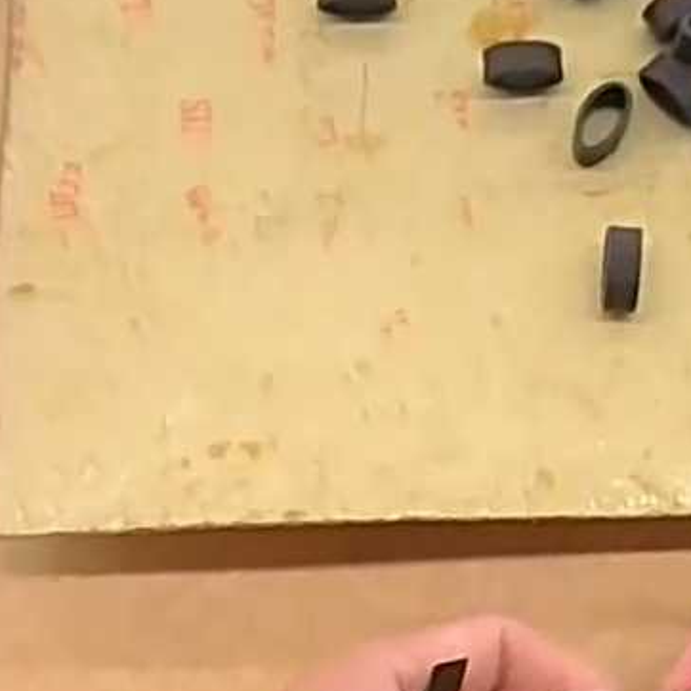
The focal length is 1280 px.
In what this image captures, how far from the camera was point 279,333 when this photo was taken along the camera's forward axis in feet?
1.136

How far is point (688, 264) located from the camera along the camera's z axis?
13.56 inches

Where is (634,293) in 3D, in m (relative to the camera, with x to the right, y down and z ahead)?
(0.076, -0.014, 0.336)

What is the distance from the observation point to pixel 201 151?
0.367 metres

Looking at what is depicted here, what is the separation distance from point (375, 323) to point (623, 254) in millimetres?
68

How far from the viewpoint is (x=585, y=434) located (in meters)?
0.330

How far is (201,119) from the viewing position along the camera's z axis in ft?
1.214

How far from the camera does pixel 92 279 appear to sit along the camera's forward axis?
355 millimetres

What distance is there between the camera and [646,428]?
0.330m

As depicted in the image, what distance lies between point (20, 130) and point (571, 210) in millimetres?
156

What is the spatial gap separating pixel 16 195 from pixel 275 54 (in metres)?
0.083

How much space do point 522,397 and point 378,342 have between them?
4.1 cm

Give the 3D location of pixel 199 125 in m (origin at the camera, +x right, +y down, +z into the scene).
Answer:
(-0.041, -0.062, 0.370)

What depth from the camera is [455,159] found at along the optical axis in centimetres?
36.1

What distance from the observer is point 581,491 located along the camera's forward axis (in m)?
0.325

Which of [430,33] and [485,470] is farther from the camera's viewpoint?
[430,33]

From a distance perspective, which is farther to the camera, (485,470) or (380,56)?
(380,56)

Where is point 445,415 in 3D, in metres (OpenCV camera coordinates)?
(0.026, 0.018, 0.333)

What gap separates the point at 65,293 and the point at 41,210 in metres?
0.025

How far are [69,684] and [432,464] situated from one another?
4.55 inches
